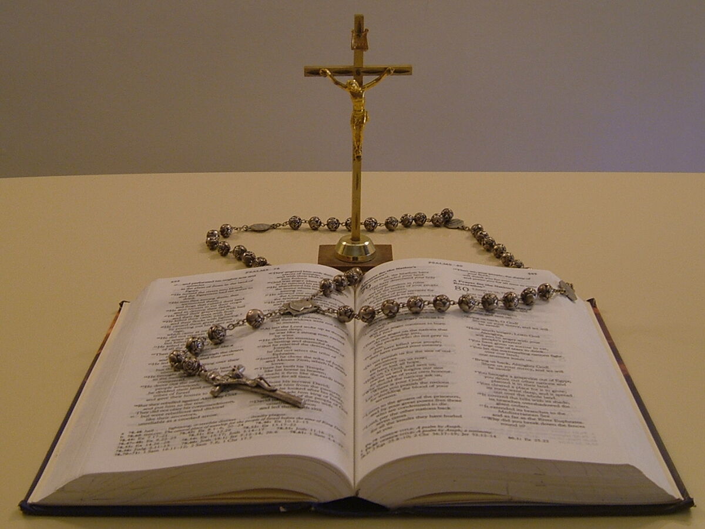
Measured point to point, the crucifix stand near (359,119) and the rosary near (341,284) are 4.3 inches apart.
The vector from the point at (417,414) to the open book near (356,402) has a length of 1.6 inches.
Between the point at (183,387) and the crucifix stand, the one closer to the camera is the point at (183,387).
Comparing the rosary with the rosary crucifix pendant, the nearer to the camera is the rosary crucifix pendant.
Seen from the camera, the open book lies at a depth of 22.1 inches.
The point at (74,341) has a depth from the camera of 25.3 inches.
